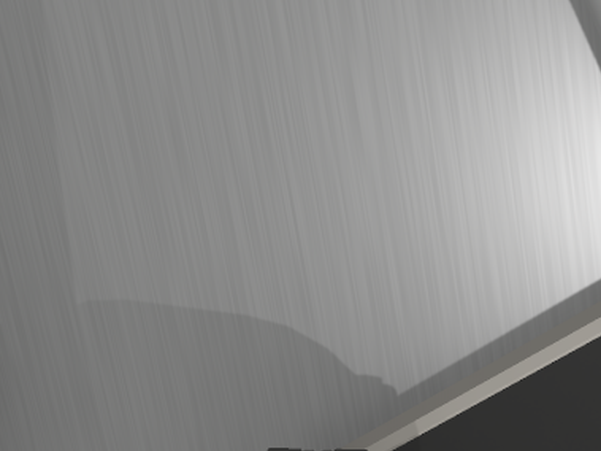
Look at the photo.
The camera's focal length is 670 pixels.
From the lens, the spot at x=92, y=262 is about 0.135 m away.
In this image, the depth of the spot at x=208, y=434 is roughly 0.142 m.
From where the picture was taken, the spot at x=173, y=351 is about 0.138 m away.
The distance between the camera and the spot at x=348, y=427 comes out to 0.136 m.
